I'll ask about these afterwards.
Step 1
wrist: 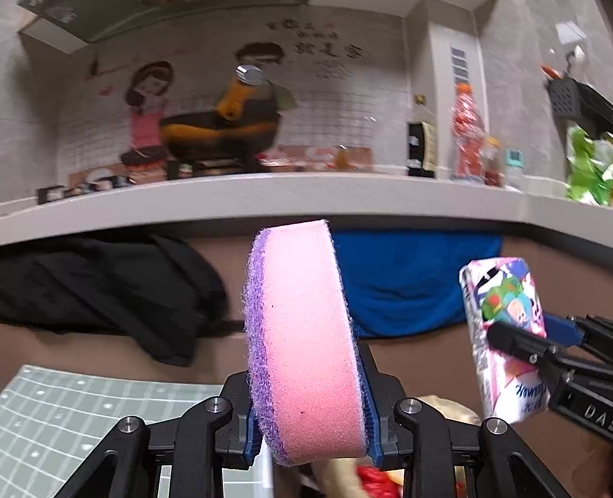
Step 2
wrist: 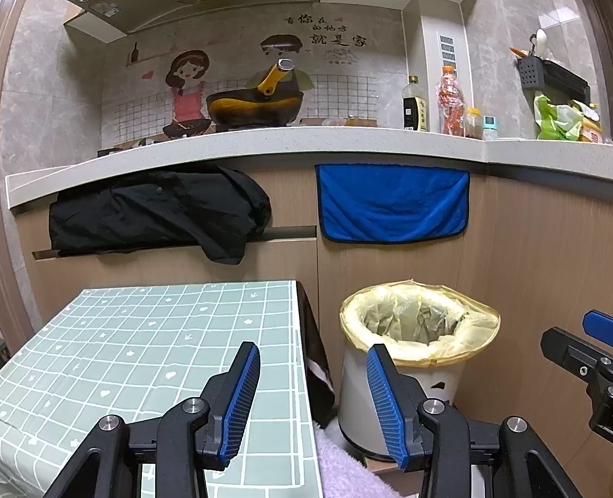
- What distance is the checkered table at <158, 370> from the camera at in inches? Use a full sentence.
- The distance from the camera to the checkered table at <158, 370> is 14 in.
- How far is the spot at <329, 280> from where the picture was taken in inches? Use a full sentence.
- From where the picture was taken, the spot at <329, 280> is about 26 in away.
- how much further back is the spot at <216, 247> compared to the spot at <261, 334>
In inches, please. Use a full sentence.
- The extra depth of the spot at <216, 247> over the spot at <261, 334> is 6 in.
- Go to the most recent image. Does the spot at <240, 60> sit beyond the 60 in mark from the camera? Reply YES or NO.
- NO
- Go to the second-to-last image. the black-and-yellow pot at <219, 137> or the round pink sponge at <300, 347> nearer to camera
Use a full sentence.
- Depth-wise, of the black-and-yellow pot at <219, 137> and the round pink sponge at <300, 347>, the nearer is the round pink sponge.
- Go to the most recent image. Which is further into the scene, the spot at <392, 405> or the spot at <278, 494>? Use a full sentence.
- Given the spot at <392, 405> and the spot at <278, 494>, the farther one from the lens is the spot at <278, 494>.
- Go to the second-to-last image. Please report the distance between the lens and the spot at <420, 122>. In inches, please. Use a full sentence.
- The camera depth at the spot at <420, 122> is 28 in.
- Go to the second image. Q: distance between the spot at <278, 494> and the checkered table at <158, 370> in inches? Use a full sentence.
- The segment joining the spot at <278, 494> and the checkered table at <158, 370> has a length of 10 in.
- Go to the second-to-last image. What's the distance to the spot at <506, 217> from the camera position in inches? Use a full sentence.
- From where the picture was taken, the spot at <506, 217> is about 16 in away.
